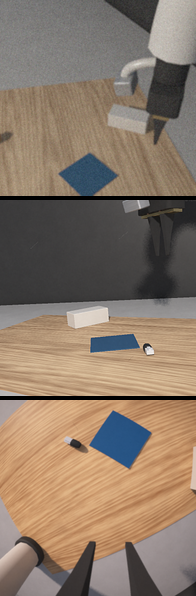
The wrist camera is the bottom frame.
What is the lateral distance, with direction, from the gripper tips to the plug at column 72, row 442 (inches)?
Close to 2.8 in to the left.

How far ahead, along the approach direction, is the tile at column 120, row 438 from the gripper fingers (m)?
Approx. 0.157 m.

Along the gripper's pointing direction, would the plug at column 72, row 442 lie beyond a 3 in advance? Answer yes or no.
yes

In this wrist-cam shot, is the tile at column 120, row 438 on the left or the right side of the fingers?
Right, that's it.

